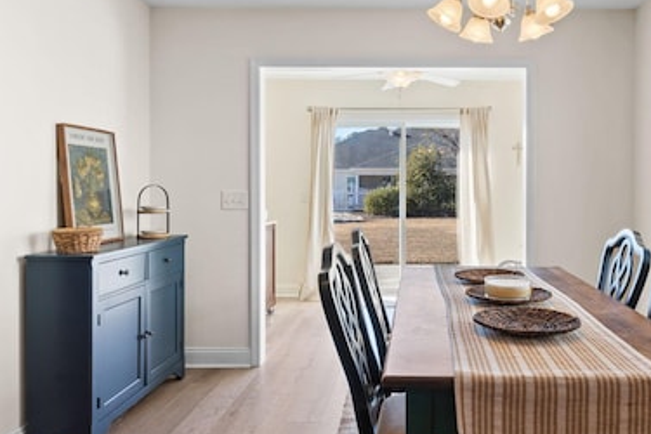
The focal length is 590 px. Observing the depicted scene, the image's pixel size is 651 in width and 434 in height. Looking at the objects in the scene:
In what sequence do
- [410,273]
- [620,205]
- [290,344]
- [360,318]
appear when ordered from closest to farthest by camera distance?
[360,318], [410,273], [620,205], [290,344]

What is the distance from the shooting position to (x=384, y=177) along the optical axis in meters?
6.34

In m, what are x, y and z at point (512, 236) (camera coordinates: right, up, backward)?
(2.02, -0.22, -6.12)

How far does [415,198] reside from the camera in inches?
247

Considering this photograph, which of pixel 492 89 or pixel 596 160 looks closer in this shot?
pixel 596 160

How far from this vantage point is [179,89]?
13.5 feet

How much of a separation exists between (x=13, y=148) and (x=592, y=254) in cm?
336

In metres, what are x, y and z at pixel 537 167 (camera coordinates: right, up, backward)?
(1.43, 0.33, -3.81)

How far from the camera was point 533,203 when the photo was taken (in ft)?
12.6

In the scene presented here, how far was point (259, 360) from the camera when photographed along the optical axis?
13.7ft

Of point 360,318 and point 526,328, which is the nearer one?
point 526,328

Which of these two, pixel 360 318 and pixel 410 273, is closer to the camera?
pixel 360 318

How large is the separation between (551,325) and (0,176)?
236cm

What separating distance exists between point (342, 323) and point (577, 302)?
1009mm

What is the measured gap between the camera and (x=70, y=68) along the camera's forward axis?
326cm

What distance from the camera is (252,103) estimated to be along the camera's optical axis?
159 inches

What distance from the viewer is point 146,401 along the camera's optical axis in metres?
3.63

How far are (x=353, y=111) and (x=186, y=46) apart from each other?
8.22 feet

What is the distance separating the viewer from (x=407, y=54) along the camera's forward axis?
3.87 m

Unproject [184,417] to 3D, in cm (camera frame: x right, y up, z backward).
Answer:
(-72, -106, -335)

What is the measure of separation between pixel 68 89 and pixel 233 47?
3.86ft

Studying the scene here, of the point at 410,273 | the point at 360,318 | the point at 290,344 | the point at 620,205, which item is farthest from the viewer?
the point at 290,344

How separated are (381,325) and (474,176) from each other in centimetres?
385
